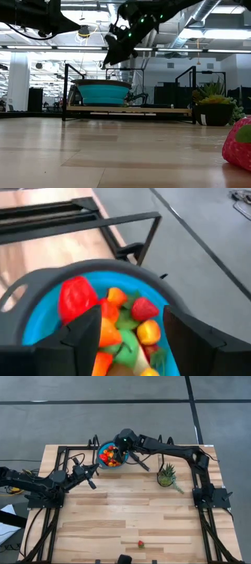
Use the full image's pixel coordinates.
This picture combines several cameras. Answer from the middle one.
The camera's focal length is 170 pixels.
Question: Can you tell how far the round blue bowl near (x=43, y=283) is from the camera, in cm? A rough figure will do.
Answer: 19 centimeters.

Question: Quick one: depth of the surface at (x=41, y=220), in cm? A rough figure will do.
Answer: 41 centimeters.

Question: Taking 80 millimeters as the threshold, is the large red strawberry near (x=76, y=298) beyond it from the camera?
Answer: Yes.

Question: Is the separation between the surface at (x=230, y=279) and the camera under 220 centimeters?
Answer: Yes.

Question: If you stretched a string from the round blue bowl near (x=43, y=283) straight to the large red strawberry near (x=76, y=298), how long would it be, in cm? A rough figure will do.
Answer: 4 centimeters.

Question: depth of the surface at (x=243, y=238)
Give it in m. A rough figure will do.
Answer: 2.07 meters.

